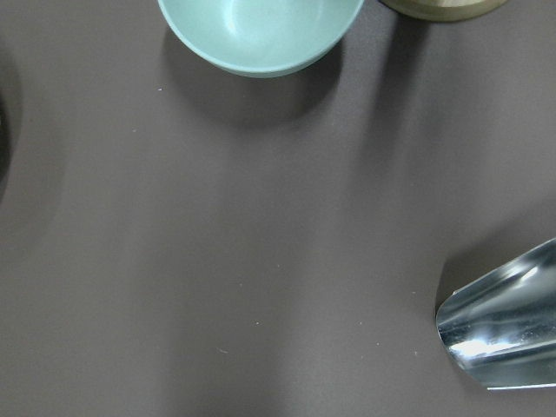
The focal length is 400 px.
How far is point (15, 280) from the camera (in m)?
0.31
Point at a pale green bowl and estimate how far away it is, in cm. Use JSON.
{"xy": [252, 38], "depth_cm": 30.1}
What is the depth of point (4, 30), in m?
0.31
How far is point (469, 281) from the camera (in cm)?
29.1
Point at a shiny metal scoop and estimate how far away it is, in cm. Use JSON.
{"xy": [497, 321], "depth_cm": 27.5}
